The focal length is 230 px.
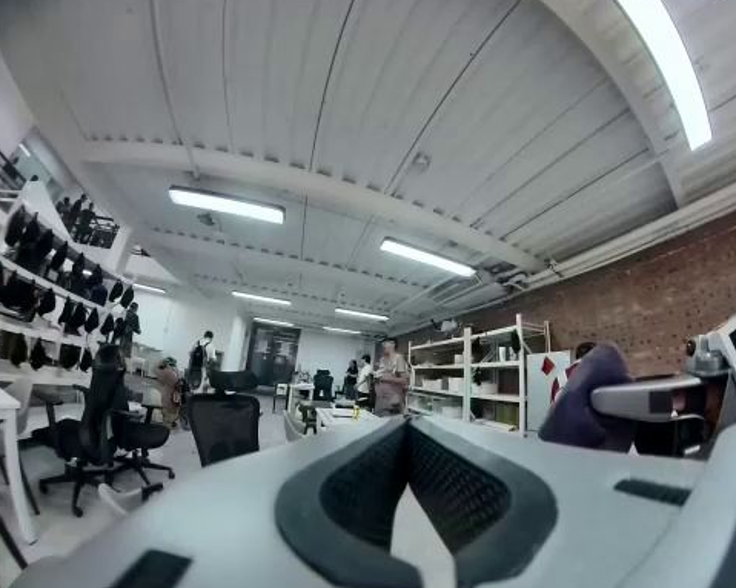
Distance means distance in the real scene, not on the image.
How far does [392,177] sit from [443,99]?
846mm

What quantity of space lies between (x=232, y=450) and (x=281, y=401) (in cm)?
549.0

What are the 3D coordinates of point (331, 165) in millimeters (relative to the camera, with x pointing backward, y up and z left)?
(-1980, 1164, 357)

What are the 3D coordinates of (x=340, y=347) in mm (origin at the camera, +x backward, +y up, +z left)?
(-6441, -1499, 795)

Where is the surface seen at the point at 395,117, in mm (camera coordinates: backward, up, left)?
(-1465, 1293, -159)

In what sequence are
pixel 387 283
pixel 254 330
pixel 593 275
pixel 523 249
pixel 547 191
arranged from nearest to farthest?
pixel 547 191 → pixel 593 275 → pixel 523 249 → pixel 387 283 → pixel 254 330

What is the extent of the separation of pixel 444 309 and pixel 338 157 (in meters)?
4.041

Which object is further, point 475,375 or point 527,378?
point 475,375

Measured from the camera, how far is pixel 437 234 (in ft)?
7.939

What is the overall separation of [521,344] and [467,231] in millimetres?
1497

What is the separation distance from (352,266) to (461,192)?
2290mm

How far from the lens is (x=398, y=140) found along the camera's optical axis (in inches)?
64.87

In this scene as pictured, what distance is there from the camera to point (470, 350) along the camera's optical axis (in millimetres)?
3218

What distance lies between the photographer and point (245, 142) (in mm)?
1771

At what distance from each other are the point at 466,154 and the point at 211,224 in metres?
2.629

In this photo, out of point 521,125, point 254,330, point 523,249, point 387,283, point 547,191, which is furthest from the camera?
point 254,330

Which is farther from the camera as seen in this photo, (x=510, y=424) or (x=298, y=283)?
(x=298, y=283)

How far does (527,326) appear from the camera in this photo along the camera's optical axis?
2.423 m

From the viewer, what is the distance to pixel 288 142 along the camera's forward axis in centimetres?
177.0

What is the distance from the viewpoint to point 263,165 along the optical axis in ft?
6.341

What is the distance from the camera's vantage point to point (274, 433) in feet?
12.442

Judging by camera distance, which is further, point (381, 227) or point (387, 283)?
point (387, 283)

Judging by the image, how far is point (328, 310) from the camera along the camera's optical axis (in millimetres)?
5846
